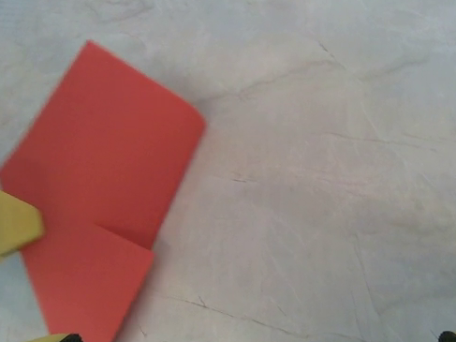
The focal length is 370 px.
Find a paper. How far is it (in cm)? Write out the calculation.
Pixel: (101, 160)
Opposite edges: (35, 294), (148, 77)
Apparent size = √((148 - 35)² + (294 - 77)²) = 245 px
True size ≈ 14.5 cm
Distance from the camera = focal length × true size / apparent size = 370 × 14.5 / 245 = 21.9 cm
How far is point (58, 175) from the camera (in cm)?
20.5
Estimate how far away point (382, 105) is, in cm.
22.5
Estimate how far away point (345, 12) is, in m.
0.267
